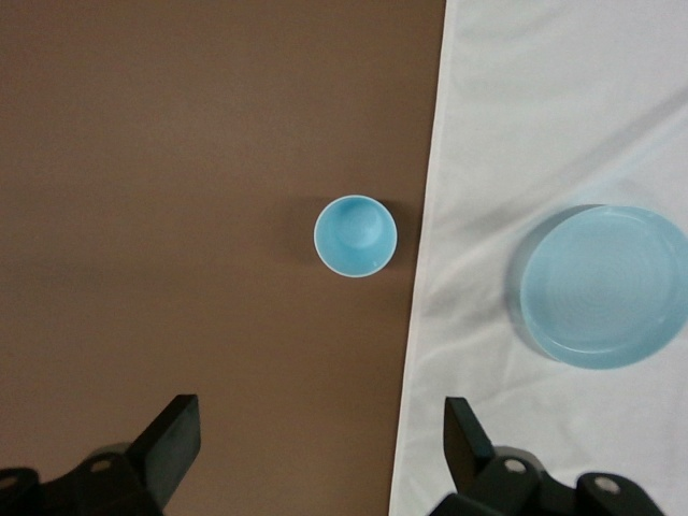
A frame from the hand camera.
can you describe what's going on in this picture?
it's a view down onto a brown surface with a white cloth covering the right side. a small light blue cup sits on the brown part and a light blue plate is on the cloth. two black gripper fingers poke in from the bottom edge.

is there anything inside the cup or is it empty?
it looks empty

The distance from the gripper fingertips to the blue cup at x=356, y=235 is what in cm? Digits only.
31

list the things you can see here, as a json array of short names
["light blue cup", "light blue plate", "white cloth", "brown surface", "black gripper fingers"]

